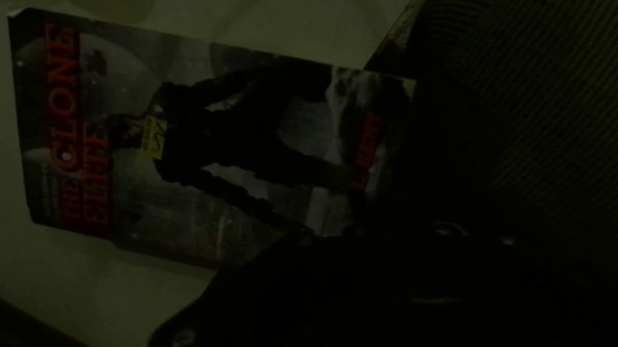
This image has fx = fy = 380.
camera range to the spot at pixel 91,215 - 19 centimetres.
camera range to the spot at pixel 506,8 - 25 centimetres.
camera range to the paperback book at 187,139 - 18 centimetres.
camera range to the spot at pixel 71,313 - 25 centimetres.
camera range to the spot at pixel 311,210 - 18 centimetres.
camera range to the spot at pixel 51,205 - 20 centimetres.
